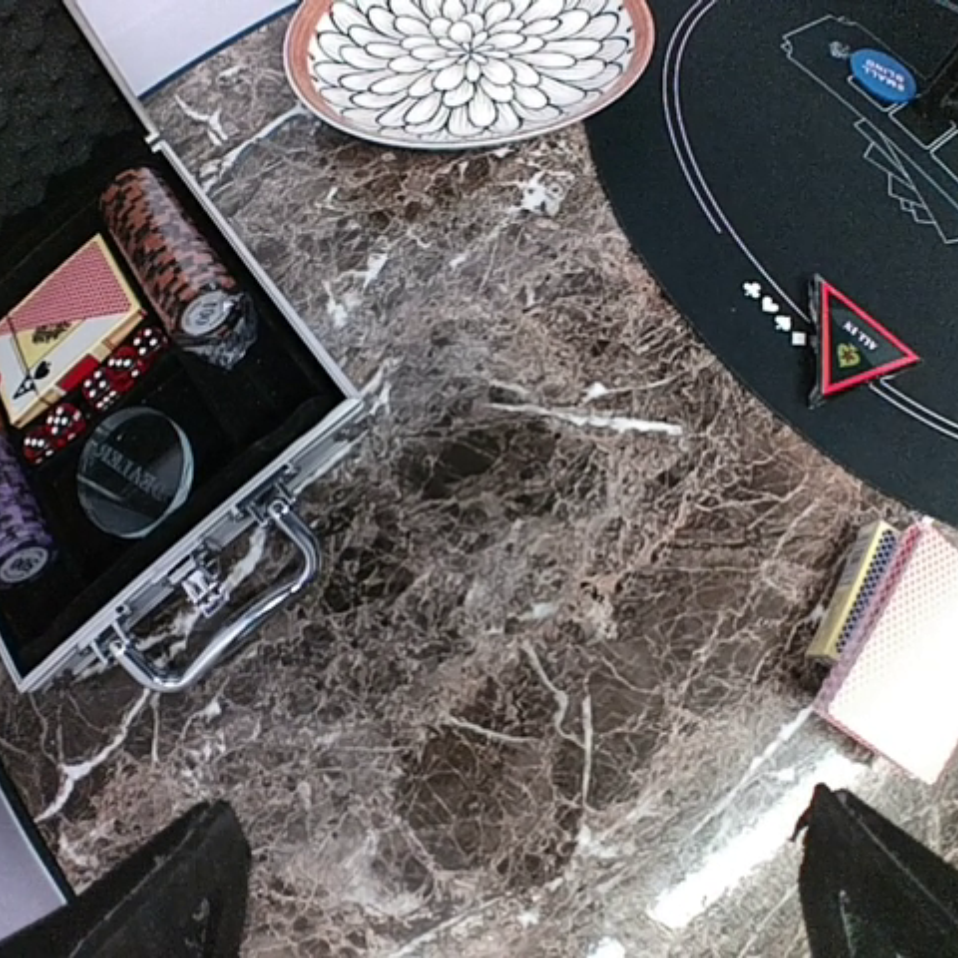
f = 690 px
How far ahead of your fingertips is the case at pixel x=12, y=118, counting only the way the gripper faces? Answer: 22.0 cm.
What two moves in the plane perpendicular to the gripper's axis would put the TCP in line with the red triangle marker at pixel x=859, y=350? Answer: 16.2 cm to the right / 2.6 cm up.
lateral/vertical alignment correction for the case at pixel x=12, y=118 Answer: 23.9 cm to the left / 14.9 cm up.
